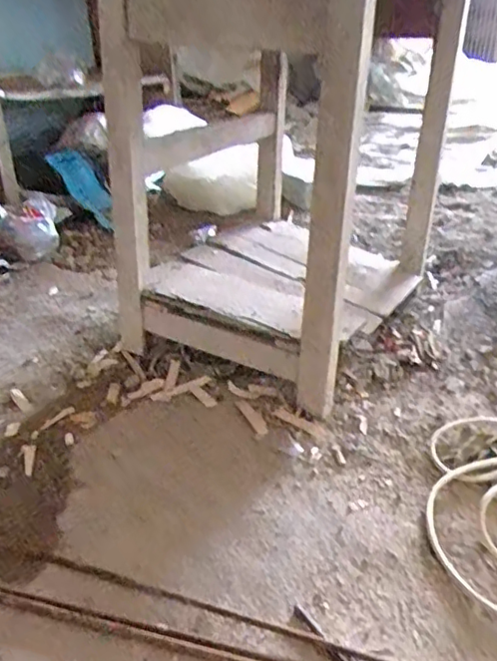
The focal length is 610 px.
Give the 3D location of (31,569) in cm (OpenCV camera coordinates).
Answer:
(-28.1, 31.0, 79.9)

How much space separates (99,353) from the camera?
49.52 inches

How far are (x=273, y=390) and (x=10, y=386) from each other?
1.633 ft

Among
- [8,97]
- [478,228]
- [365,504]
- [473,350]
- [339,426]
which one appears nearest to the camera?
[365,504]

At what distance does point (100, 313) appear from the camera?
54.63 inches

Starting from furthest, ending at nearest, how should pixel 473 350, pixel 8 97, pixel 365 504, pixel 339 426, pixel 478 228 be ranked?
pixel 478 228, pixel 8 97, pixel 473 350, pixel 339 426, pixel 365 504

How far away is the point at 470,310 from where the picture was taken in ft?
4.56

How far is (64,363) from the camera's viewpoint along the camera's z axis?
124.0 centimetres

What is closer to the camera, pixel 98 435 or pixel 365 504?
pixel 365 504

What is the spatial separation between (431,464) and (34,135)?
1.50 metres

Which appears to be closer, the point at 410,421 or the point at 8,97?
the point at 410,421

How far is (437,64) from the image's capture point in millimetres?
1196

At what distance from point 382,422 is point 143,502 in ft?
1.38

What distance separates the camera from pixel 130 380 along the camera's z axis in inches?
45.90

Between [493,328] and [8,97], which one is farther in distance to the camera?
[8,97]

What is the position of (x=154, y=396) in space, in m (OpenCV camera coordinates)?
(-0.175, 0.122, 1.133)

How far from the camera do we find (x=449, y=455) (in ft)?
3.16

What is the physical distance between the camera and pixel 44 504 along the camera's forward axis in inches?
35.83

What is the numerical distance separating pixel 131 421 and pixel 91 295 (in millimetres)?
472

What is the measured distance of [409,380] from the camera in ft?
3.76

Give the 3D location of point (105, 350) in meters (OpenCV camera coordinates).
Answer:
(-0.296, 0.041, 1.262)

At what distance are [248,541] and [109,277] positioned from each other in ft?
2.87

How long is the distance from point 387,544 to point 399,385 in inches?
14.66
